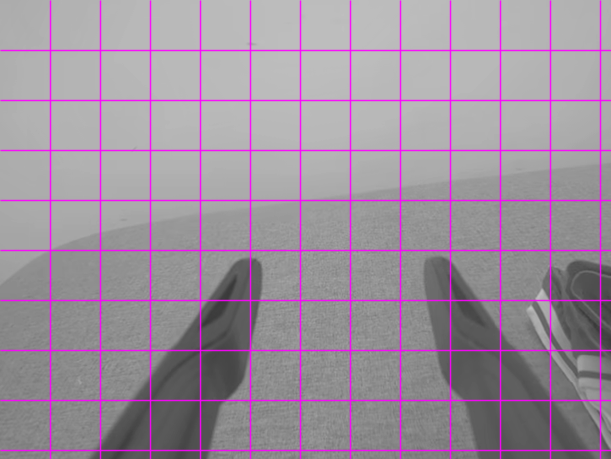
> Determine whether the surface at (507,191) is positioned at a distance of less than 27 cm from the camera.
no
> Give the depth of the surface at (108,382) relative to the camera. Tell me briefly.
Around 28.1 cm.
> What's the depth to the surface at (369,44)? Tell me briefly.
About 55.6 cm.
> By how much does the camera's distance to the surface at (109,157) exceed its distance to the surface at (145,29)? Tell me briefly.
Estimated 9.7 cm.
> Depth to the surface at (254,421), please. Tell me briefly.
Depth: 23.0 cm.
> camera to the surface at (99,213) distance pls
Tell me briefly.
Looks like 72.7 cm.
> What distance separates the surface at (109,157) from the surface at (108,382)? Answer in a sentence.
They're about 47.6 cm apart.
